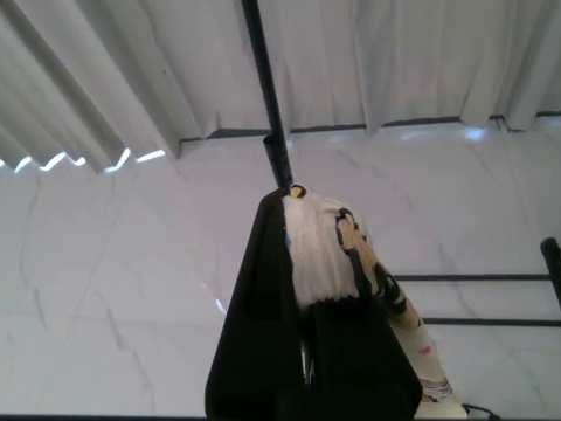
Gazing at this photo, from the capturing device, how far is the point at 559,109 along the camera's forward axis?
1.50 metres

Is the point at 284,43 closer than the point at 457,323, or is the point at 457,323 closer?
the point at 457,323

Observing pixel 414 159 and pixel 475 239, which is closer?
pixel 475 239

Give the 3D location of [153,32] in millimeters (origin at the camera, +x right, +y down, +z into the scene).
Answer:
(-480, -675, 1407)

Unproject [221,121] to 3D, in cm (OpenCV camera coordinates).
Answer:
(-27.8, -42.1, 177.8)

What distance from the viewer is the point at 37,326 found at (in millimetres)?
1402

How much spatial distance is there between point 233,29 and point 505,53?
94.3cm

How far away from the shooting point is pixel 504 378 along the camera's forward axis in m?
1.06

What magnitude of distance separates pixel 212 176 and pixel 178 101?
36.3cm

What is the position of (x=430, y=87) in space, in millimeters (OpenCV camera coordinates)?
(588, -485, 1527)

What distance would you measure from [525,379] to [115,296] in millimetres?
1352

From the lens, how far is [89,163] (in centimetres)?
179.6

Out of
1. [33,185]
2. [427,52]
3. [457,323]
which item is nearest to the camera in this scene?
[457,323]

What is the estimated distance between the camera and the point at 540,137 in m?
1.49

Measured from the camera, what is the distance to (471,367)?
1.09m

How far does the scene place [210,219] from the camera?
5.097 feet

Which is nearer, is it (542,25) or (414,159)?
(542,25)

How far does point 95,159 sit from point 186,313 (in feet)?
3.13

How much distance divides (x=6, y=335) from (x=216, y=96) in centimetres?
129.2

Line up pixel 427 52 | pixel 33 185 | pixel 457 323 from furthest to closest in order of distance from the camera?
pixel 33 185, pixel 427 52, pixel 457 323

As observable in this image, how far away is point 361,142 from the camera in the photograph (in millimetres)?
1641

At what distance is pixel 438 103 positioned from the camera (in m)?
1.57

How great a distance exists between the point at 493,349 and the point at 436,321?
16.0 cm
